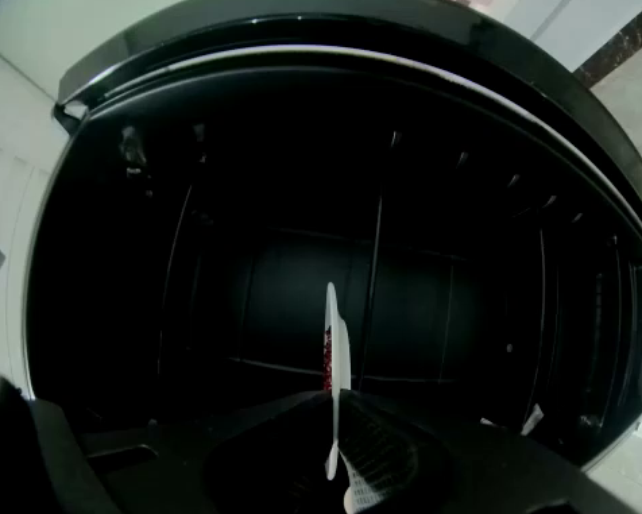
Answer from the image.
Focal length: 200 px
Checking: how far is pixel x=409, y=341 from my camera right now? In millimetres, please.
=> 372
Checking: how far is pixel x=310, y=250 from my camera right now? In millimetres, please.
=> 424
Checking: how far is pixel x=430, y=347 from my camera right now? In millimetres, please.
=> 368
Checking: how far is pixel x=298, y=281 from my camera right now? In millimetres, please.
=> 411
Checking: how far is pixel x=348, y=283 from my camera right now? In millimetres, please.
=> 406
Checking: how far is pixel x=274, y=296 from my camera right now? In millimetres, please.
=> 407
